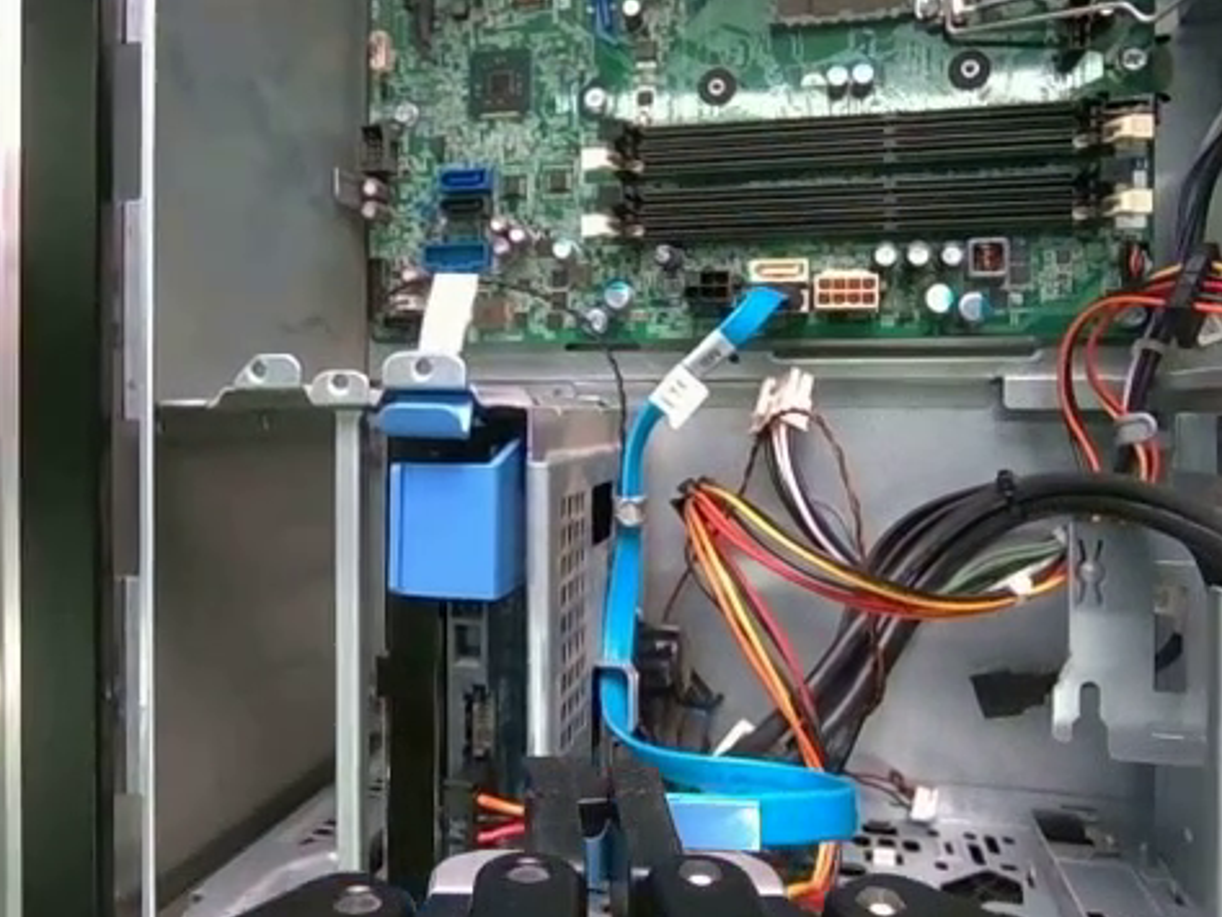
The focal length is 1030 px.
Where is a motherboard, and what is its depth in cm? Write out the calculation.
Position in the image: (807, 34)
Edges: (370, 60), (1163, 60)
Size in pixels = 1163 - 370 = 793 px
True size ≈ 24.5 cm
Distance = focal length × true size / size in pixels = 1030 × 24.5 / 793 = 31.8 cm
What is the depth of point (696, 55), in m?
0.327
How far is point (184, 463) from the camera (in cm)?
25.4
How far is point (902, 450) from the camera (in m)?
0.321
